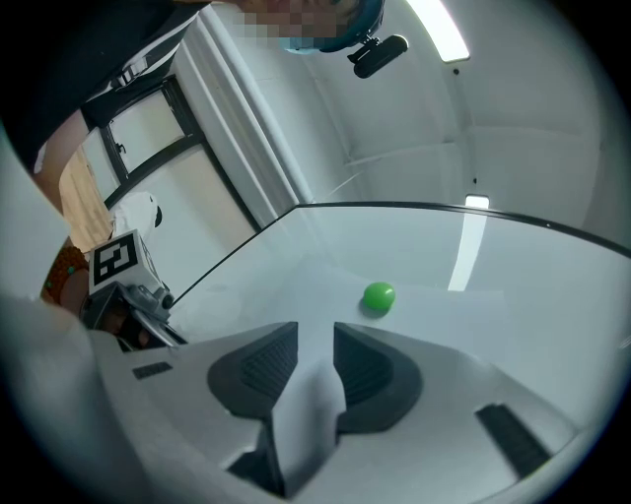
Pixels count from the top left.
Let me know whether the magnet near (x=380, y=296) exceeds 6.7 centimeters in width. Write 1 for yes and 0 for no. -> 0
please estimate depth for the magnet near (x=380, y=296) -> ~12.5 centimeters
